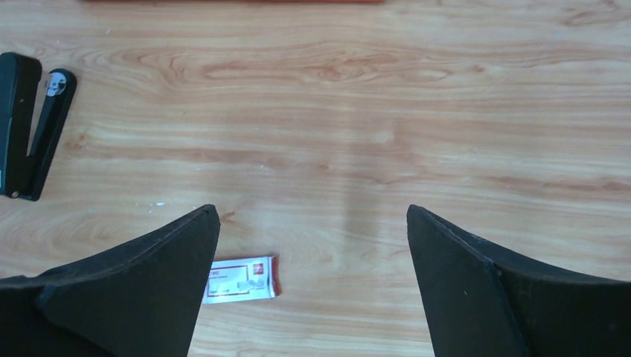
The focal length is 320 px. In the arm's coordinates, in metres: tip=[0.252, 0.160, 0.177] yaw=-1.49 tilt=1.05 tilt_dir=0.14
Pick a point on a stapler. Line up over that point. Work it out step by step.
Stapler: at (36, 92)
Going straight down, the gripper lands at: (327, 224)
Error right in the picture ≈ -0.299 m
Error up in the picture ≈ 0.139 m
Picture right, in the arm's axes = (cos(yaw), sin(yaw)) = (cos(-1.49), sin(-1.49)) = (0.081, -0.997)
Picture up, in the arm's axes = (-sin(yaw), cos(yaw)) = (0.997, 0.081)
Move = error right * picture right + error up * picture up = -0.299 * (0.081, -0.997) + 0.139 * (0.997, 0.081) = (0.114, 0.309) m
Goal = tip + move = (0.252, 0.160) + (0.114, 0.309) = (0.366, 0.469) m
Distance to move = sqrt(0.114^2 + 0.309^2) = 0.329 m
Lined up before the move (within 0.02 m)? 0.329 >= 0.02, so no
